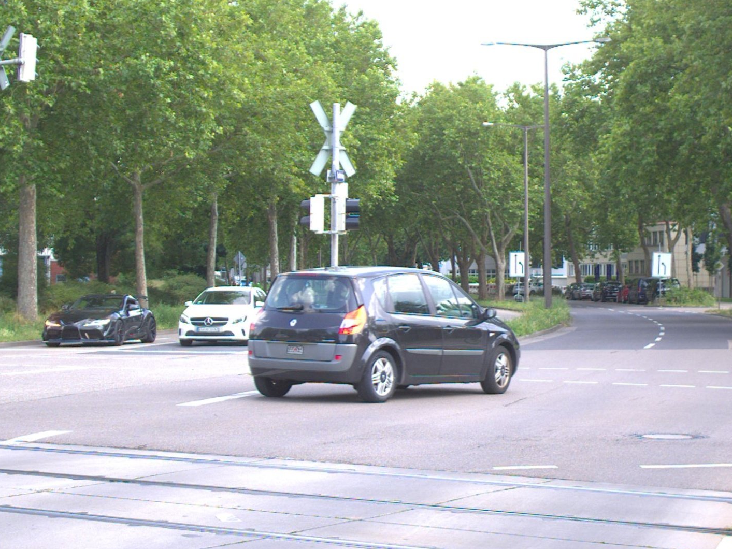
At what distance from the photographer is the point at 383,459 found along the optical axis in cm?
1465

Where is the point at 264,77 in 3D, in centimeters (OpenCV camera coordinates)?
(-356, -691, 6270)

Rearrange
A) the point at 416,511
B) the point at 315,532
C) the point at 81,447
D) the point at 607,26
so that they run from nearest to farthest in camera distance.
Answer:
the point at 315,532 < the point at 416,511 < the point at 81,447 < the point at 607,26

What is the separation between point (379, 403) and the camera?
66.9 feet

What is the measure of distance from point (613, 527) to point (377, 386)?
9.60 m

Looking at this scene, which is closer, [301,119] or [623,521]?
[623,521]

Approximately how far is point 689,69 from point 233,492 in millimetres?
46219

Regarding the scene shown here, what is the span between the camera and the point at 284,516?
11347mm

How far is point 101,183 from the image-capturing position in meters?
65.0

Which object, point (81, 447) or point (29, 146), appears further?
point (29, 146)

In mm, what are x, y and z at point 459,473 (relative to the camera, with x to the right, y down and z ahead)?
(732, 1542, 13853)

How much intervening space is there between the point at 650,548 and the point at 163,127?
44931 millimetres

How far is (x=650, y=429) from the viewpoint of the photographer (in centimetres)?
1715

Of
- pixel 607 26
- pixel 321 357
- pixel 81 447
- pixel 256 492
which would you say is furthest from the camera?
pixel 607 26

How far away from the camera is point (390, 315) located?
2051 centimetres

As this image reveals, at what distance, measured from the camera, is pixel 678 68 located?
188 feet

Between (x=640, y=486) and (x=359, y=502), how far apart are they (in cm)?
229

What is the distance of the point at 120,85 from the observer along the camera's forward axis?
49.6m

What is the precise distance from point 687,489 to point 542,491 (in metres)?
1.09

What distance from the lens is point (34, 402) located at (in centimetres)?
2046

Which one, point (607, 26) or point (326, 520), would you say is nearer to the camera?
point (326, 520)

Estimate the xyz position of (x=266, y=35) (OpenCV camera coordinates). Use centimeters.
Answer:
(-345, -820, 6127)

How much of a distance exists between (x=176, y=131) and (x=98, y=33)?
7949 mm
